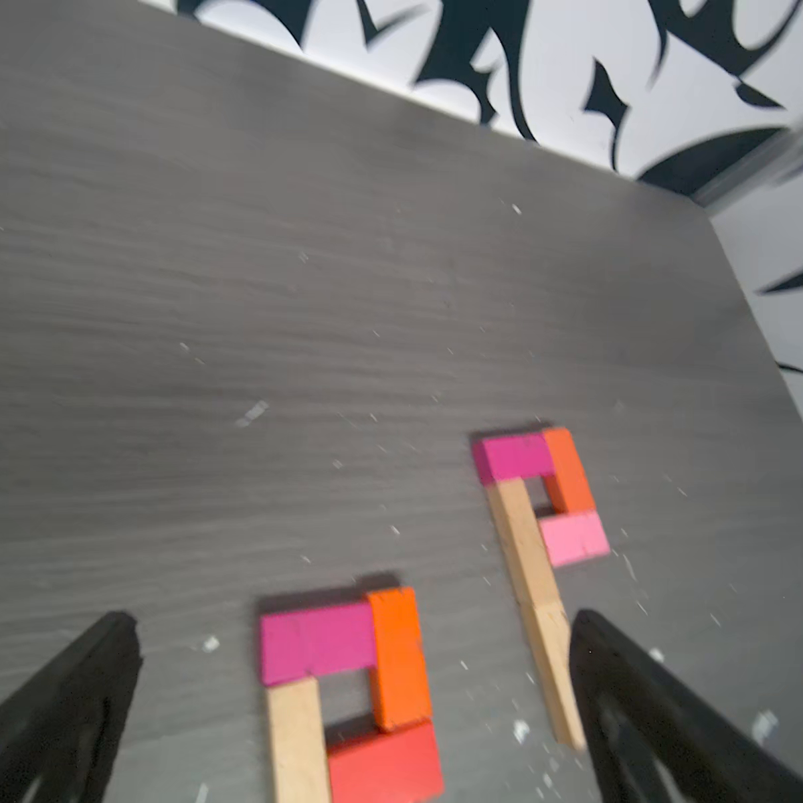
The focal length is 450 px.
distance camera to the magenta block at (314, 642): 22.8 cm.
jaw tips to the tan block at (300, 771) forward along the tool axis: 4.6 cm.
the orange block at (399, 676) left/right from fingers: Right: 3.0 cm.
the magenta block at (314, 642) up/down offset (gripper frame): Down: 12.4 cm.
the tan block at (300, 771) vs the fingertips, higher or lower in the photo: Lower.
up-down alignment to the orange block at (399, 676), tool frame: Down: 14.8 cm.
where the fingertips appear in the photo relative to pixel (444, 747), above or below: Above.
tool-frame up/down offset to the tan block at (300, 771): Down: 15.2 cm.
